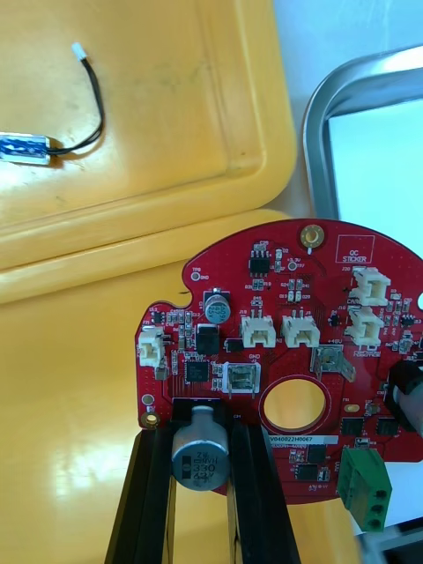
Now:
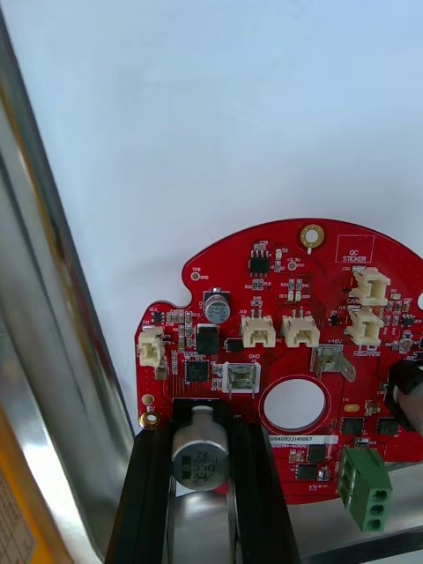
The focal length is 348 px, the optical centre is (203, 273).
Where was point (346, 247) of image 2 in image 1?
moved
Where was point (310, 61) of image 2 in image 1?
out of view
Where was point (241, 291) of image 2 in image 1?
moved
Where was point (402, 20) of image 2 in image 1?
out of view
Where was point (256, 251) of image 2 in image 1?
moved
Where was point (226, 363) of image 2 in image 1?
moved
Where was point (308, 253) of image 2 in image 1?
moved
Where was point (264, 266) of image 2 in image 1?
moved
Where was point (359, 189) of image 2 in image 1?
out of view
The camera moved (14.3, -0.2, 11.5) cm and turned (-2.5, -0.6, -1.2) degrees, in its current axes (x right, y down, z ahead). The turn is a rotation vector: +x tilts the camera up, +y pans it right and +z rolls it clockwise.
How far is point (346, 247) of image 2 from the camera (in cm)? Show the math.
Match in image 1: it moved, so can't triangulate
Depth ~ 10.3 cm
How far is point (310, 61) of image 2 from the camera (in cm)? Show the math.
Match in image 1: out of view, so can't triangulate
Depth ~ 11.2 cm
